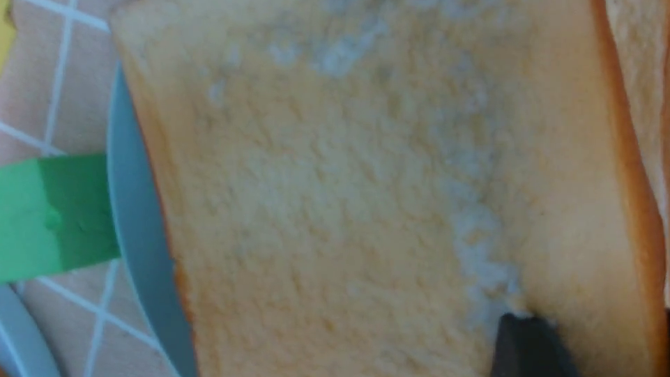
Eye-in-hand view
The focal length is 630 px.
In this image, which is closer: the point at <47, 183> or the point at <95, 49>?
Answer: the point at <47, 183>
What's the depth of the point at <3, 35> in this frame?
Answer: 0.223 meters
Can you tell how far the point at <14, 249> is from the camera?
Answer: 0.182 meters
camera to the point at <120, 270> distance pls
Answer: 0.215 meters
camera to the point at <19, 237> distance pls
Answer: 0.181 meters
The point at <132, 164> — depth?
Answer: 0.185 meters
